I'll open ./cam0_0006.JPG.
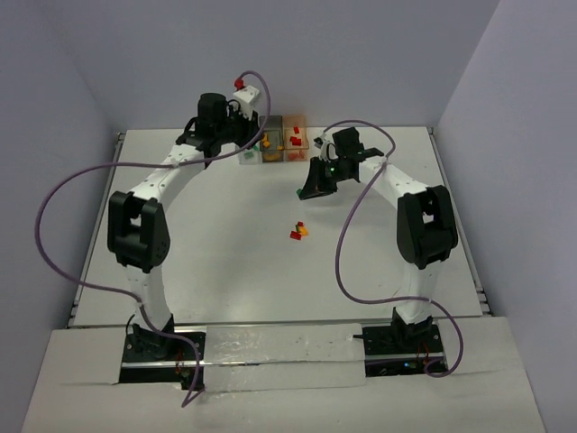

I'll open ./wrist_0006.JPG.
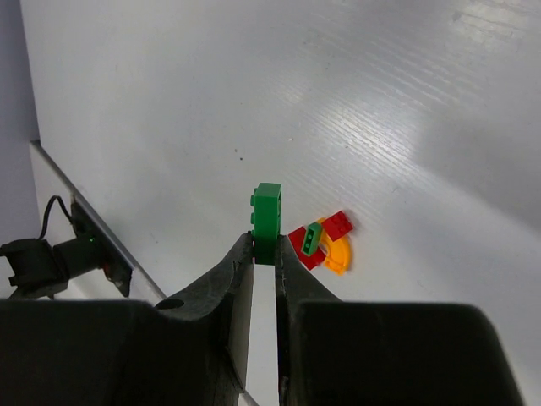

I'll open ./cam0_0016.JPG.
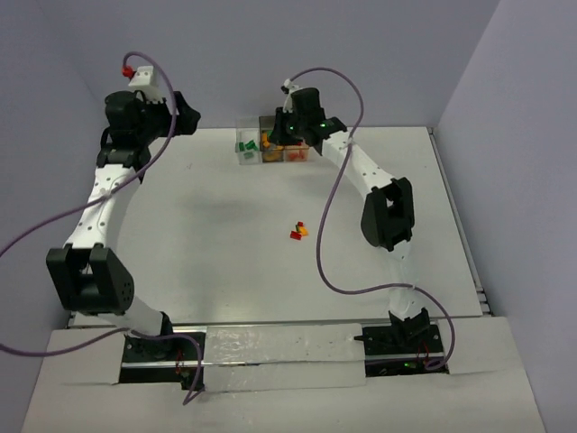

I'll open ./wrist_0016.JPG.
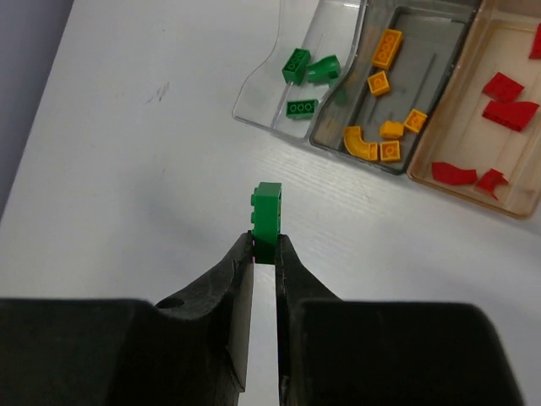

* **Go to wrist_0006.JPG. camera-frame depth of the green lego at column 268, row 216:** 13.2 cm
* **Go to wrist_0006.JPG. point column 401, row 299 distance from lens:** 22.8 cm
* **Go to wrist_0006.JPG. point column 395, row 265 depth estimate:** 22.3 cm
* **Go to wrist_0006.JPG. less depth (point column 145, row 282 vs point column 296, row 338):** Point column 296, row 338
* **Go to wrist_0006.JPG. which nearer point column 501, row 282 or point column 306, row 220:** Point column 501, row 282
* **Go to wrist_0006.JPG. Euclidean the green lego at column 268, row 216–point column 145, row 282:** 43.4 cm
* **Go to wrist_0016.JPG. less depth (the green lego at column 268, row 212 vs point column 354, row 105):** The green lego at column 268, row 212
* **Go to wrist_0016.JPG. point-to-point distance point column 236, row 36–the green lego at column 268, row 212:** 32.4 cm
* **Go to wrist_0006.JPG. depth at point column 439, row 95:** 17.6 cm
